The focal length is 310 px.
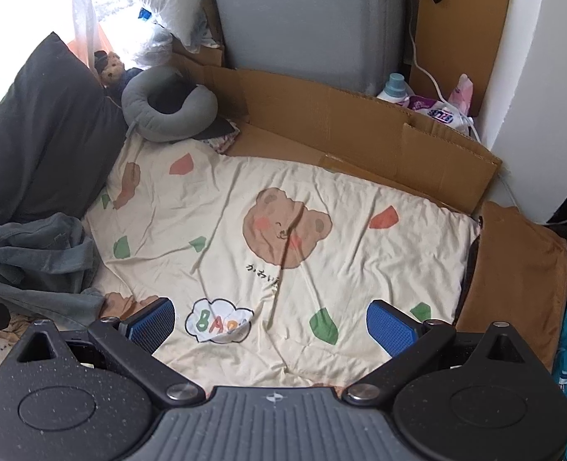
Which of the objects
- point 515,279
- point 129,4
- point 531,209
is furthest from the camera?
point 129,4

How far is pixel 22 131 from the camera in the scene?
56.5cm

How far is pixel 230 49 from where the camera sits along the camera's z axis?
0.788m

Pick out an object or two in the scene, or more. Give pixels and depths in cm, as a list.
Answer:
- folded brown cloth (516, 272): 48.0 cm

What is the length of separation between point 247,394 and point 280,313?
577mm

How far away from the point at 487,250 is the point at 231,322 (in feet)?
1.764

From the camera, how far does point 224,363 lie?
0.562 m

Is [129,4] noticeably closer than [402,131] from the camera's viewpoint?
No

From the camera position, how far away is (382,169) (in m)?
0.778

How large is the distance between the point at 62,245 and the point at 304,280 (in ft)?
2.060

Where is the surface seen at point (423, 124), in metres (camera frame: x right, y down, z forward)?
(0.318, -0.238, 0.620)

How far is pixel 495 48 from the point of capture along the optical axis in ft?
1.908

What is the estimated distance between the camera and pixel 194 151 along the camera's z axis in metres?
0.826

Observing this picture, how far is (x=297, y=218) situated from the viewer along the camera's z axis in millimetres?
734

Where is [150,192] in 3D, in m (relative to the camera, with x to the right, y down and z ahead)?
(-0.371, -0.106, 0.800)

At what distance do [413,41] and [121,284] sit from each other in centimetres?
104.3

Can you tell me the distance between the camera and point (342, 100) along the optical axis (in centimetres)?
69.7

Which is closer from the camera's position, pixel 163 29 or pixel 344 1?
pixel 344 1
